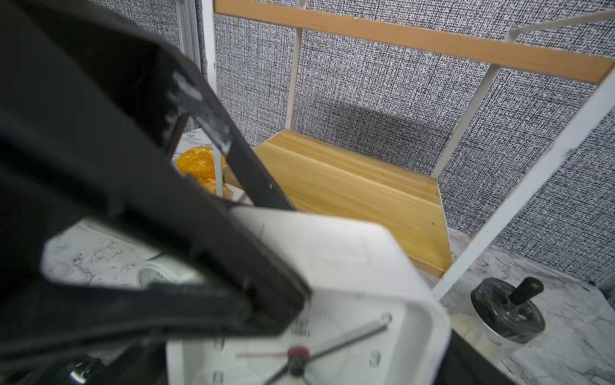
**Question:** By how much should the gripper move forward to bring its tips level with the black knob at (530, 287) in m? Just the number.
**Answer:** 0.108

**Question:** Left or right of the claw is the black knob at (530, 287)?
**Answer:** right

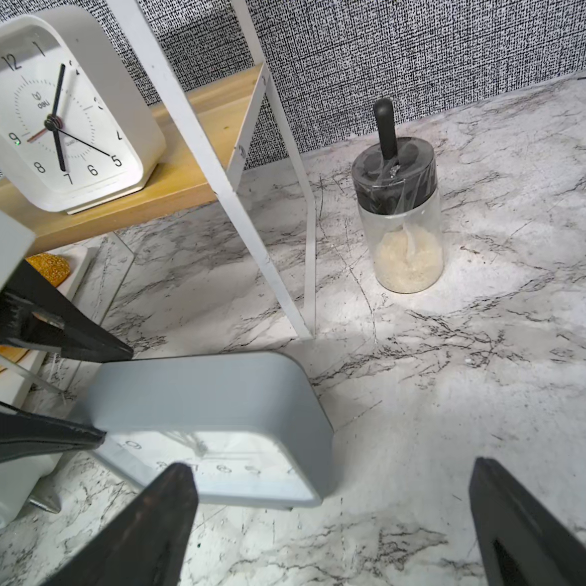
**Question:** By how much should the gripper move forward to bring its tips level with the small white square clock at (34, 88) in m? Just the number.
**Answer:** 0.152

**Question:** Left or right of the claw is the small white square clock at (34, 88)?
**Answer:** left

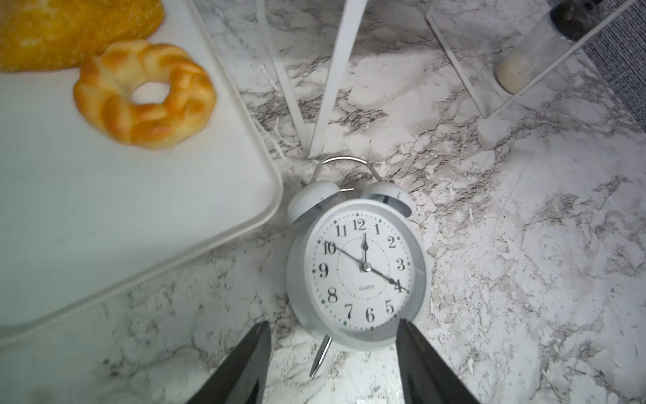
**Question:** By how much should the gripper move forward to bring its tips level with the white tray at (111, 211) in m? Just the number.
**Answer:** 0.090

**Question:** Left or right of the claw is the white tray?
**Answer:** left

